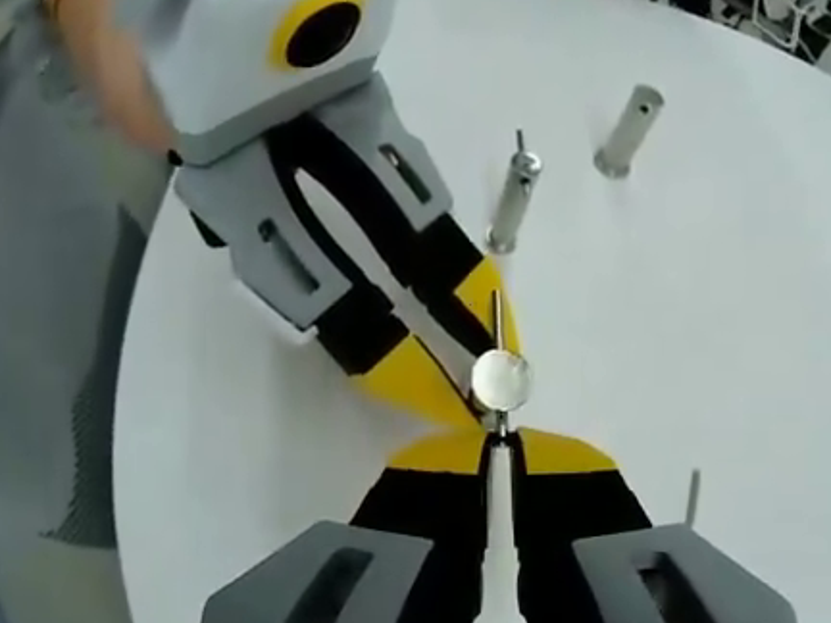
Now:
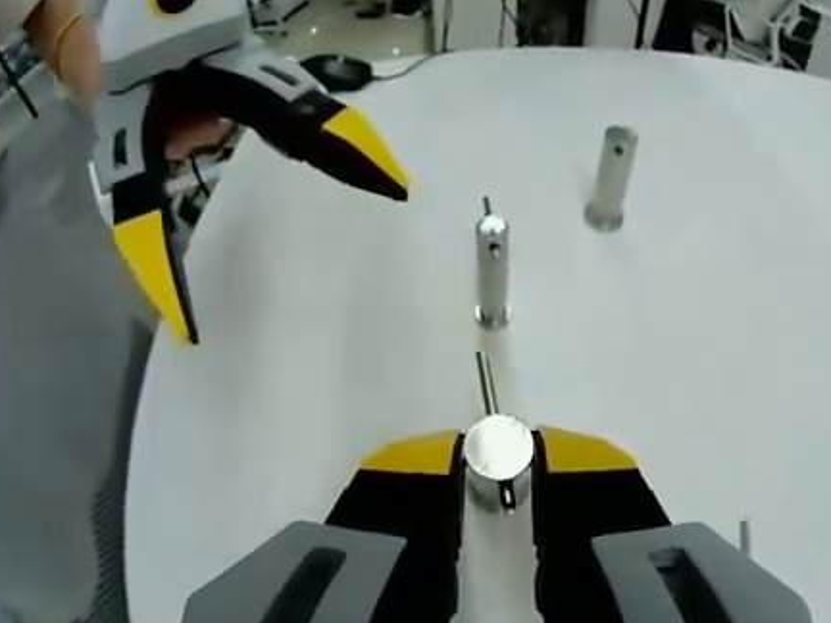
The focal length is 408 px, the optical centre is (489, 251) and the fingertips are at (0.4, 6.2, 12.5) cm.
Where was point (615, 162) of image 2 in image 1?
[638, 119]
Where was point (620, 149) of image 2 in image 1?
[645, 108]
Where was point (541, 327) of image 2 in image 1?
[542, 259]
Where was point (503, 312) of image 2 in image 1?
[512, 239]
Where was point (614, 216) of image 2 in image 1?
[621, 165]
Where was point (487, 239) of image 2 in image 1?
[520, 173]
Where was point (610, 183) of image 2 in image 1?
[627, 136]
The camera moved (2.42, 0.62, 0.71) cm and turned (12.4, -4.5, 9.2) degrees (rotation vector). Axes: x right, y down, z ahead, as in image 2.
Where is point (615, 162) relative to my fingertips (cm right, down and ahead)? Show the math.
Match in image 1: (638, 119)
Lens distortion: too large to triangulate
Depth ≈ 21.7 cm
Right of the camera ≈ 7.1 cm
Down from the camera ≈ -5.0 cm
Offset = (right, down, depth) - fingertips = (7.1, -5.0, 21.7) - (0.4, 6.2, 12.5) = (6.7, -11.2, 9.2) cm
Is that point where the fingertips would close? no
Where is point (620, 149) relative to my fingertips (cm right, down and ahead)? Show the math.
Match in image 1: (645, 108)
Lens distortion: too large to triangulate
Depth ≈ 21.2 cm
Right of the camera ≈ 7.2 cm
Down from the camera ≈ -5.7 cm
Offset = (right, down, depth) - fingertips = (7.2, -5.7, 21.2) - (0.4, 6.2, 12.5) = (6.8, -11.9, 8.7) cm
Is that point where the fingertips would close? no
